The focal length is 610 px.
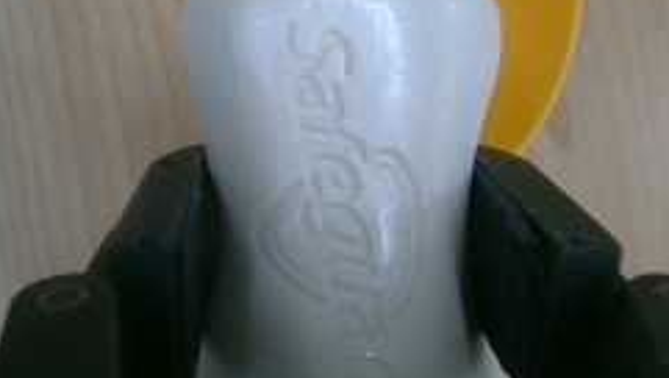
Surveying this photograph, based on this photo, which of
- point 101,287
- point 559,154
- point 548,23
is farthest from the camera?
point 559,154

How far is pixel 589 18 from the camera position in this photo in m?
0.198

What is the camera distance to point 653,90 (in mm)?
204

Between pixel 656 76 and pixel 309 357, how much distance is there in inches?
6.77

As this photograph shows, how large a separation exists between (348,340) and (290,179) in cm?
2.4

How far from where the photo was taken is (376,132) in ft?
0.274

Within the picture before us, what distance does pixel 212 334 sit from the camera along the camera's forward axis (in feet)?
0.299

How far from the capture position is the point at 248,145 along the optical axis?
8.4 cm

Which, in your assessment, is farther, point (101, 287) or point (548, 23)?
point (548, 23)

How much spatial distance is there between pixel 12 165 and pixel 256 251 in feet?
0.377

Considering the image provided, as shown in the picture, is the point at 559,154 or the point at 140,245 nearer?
the point at 140,245

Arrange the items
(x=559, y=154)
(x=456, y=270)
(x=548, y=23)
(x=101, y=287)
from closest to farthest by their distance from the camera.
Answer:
(x=101, y=287) → (x=456, y=270) → (x=548, y=23) → (x=559, y=154)

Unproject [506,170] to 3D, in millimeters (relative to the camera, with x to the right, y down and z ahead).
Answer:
(26, -3, 93)

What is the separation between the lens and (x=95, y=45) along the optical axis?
0.550ft

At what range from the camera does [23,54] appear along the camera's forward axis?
0.164 meters

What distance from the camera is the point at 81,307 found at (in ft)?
0.211

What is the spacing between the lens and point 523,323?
0.080 m

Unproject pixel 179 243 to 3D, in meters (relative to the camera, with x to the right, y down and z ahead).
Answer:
(-0.019, 0.007, 0.073)

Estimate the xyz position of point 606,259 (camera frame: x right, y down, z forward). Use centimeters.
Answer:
(3.1, 0.8, 7.3)

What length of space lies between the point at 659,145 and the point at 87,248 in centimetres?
18.5

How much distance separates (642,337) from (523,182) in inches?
1.14

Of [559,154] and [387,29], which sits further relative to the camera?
[559,154]
